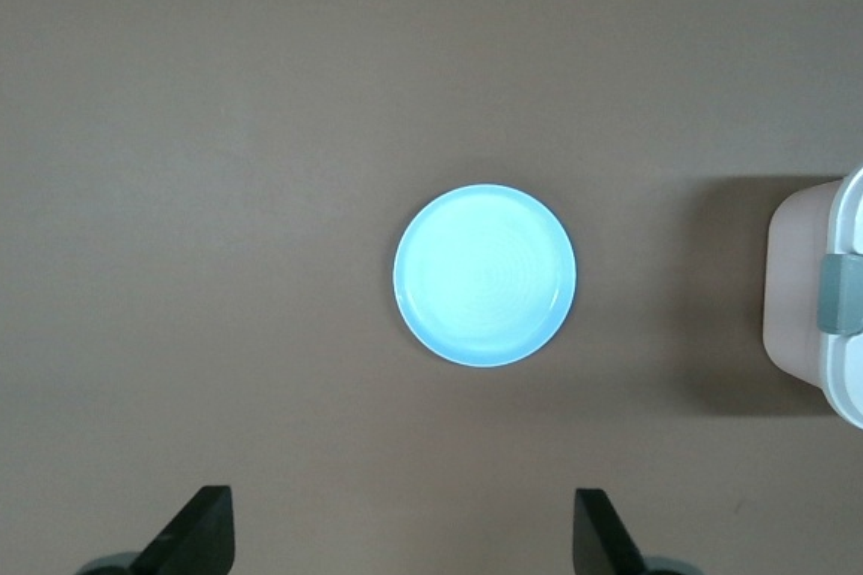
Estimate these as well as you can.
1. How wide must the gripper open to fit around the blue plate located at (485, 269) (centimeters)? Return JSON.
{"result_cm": 18.5}
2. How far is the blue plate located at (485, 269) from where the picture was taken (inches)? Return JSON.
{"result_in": 23.7}
